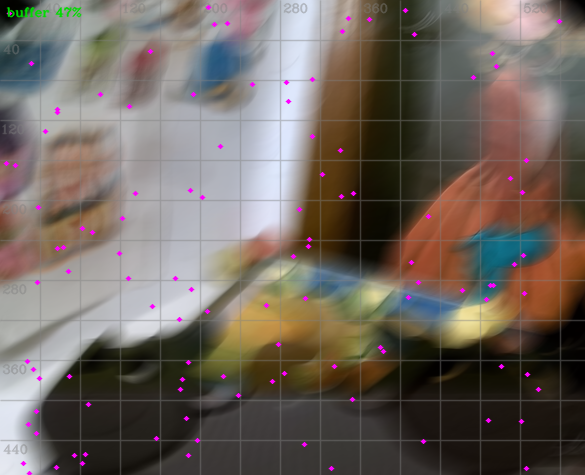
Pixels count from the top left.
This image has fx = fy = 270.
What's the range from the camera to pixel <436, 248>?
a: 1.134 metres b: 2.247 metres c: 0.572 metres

c: 0.572 metres

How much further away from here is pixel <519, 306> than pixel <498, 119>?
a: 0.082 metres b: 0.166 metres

a: 0.082 metres

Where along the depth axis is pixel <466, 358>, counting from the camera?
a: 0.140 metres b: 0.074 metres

b: 0.074 metres

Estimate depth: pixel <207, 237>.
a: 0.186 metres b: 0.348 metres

b: 0.348 metres

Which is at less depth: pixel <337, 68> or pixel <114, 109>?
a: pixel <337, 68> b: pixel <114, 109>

b: pixel <114, 109>

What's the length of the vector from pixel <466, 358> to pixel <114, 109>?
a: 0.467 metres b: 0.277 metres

b: 0.277 metres

